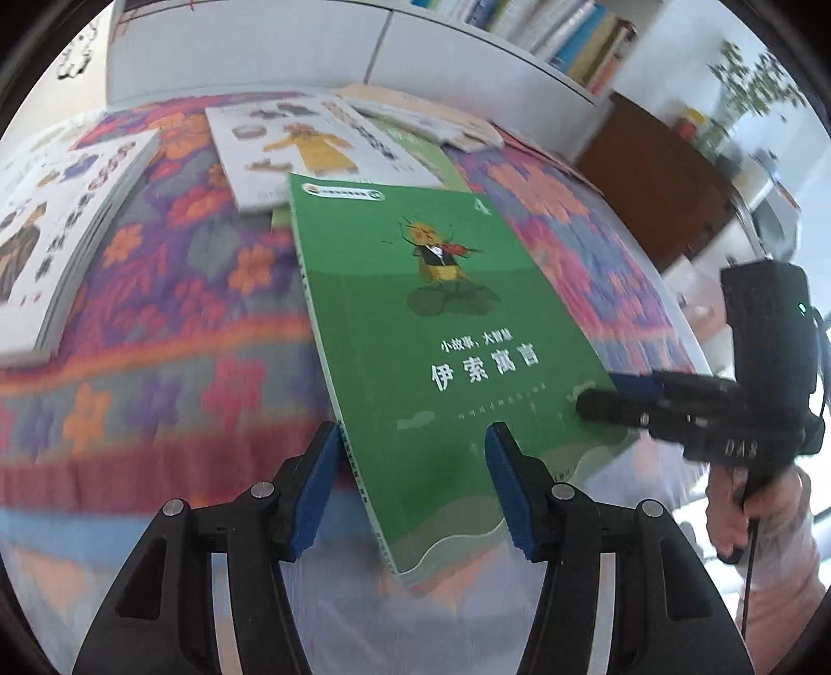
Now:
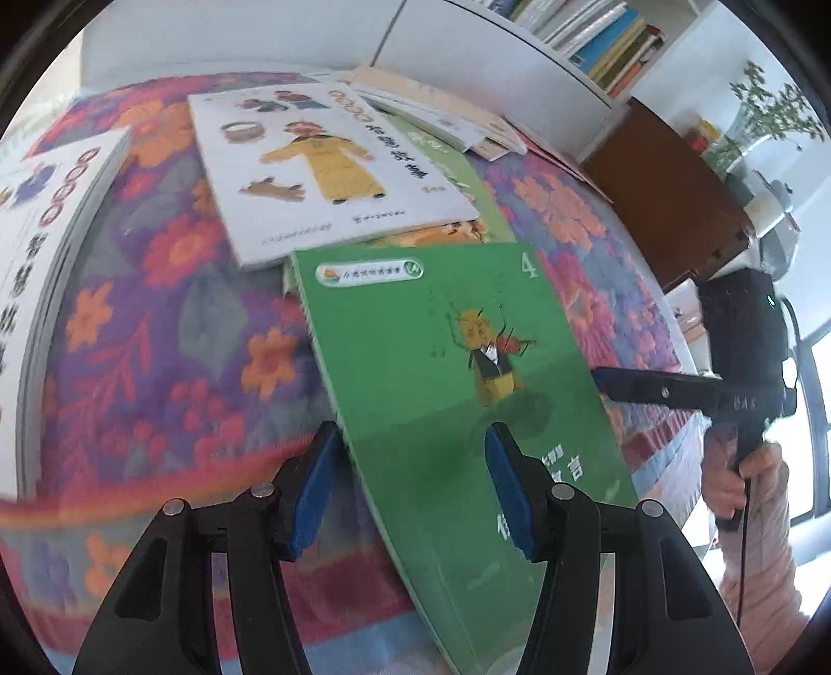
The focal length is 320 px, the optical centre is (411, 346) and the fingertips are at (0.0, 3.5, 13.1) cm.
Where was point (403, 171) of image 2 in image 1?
[377, 155]
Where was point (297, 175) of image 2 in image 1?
[289, 158]
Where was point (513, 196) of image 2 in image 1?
[487, 178]
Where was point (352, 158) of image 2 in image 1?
[335, 147]
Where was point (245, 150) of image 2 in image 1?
[250, 144]
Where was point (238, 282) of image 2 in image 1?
[238, 225]
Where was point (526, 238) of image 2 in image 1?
[494, 204]
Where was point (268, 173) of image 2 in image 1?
[266, 157]
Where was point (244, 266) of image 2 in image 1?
[242, 209]
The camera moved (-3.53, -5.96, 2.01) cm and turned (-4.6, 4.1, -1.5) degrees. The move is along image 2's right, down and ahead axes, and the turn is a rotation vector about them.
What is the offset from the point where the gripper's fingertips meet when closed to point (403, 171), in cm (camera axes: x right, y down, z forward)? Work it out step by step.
Same point in image 1: (377, 155)
Lens distortion: too large to triangulate
Estimated depth ~ 20.4 cm
Right of the camera ~ -0.6 cm
Down from the camera ~ -12.5 cm
Offset = (right, down, depth) - fingertips = (-0.6, -12.5, 20.4) - (0.0, 3.5, 13.1) = (-0.6, -16.0, 7.3) cm
Between the fingers? no
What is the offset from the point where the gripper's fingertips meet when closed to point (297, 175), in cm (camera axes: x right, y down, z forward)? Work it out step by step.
Same point in image 1: (289, 158)
Lens distortion: too large to triangulate
Estimated depth ~ 16.0 cm
Right of the camera ~ -6.7 cm
Down from the camera ~ -10.0 cm
Offset = (right, down, depth) - fingertips = (-6.7, -10.0, 16.0) - (0.0, 3.5, 13.1) = (-6.7, -13.5, 2.9) cm
Between the fingers? no
